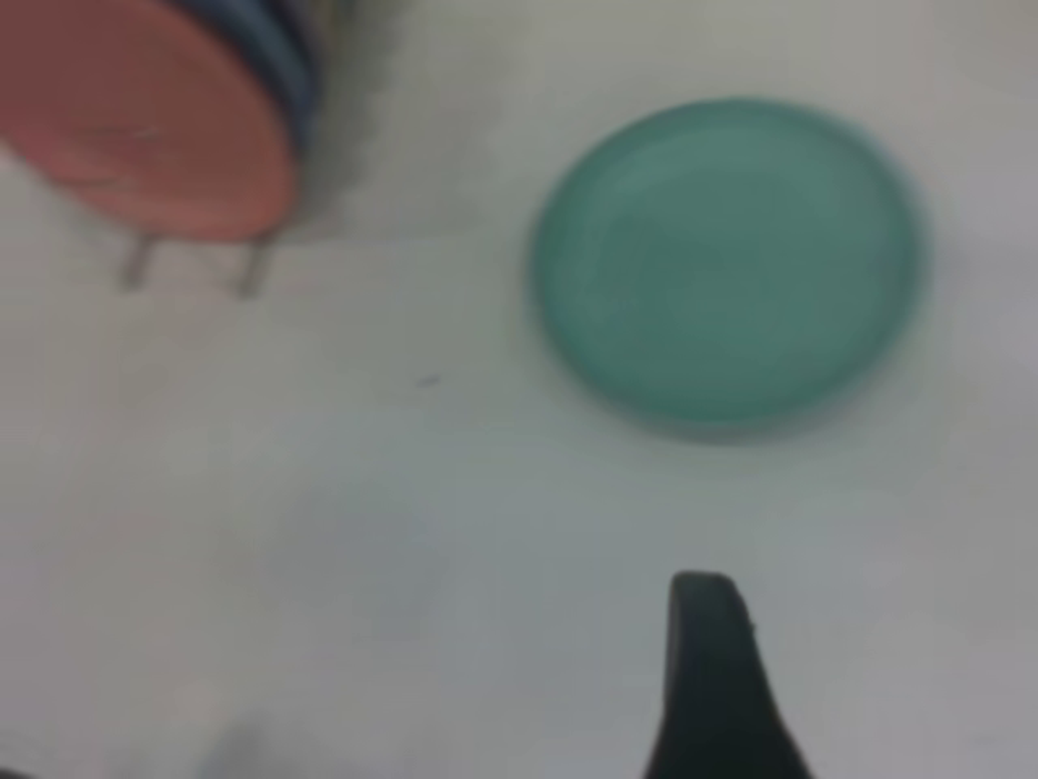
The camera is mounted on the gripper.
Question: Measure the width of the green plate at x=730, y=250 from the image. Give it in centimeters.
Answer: 19.2

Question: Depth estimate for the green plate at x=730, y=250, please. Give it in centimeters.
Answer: 52.0

